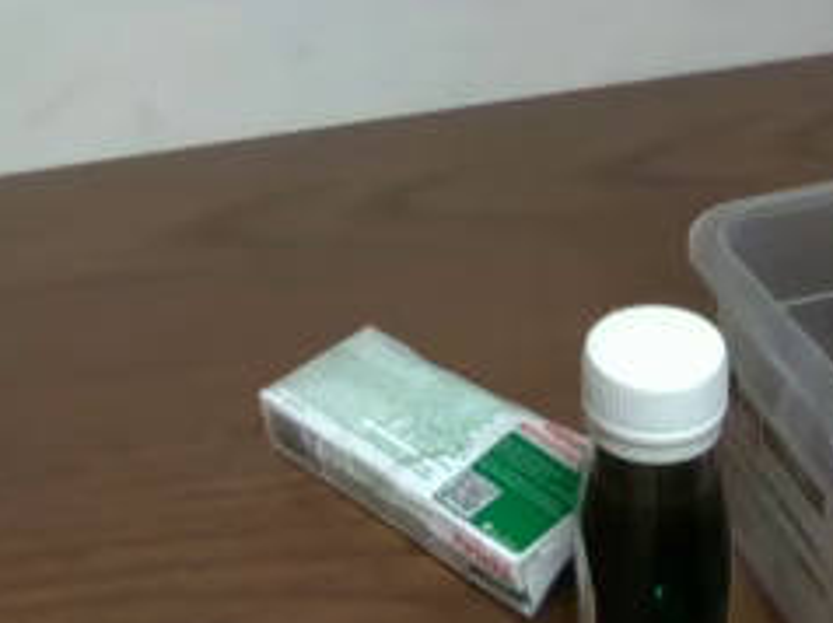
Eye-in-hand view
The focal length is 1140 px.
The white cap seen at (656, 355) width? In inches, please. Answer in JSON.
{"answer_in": 1.1}
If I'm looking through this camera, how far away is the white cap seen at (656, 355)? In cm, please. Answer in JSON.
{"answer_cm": 23.0}
